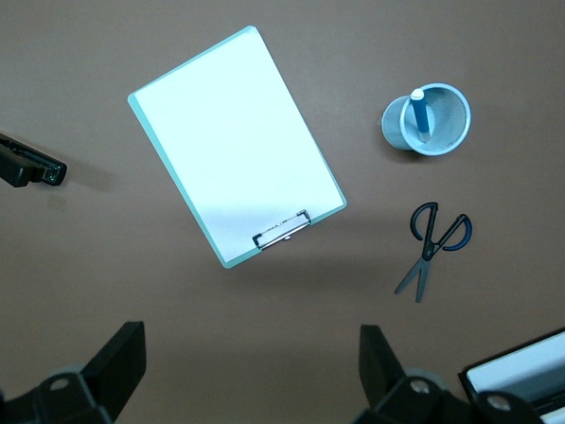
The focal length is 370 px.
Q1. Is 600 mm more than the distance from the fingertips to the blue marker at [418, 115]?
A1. Yes

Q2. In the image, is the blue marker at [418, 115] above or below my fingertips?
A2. Above

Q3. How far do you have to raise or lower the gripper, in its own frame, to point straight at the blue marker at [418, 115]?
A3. 133 mm up

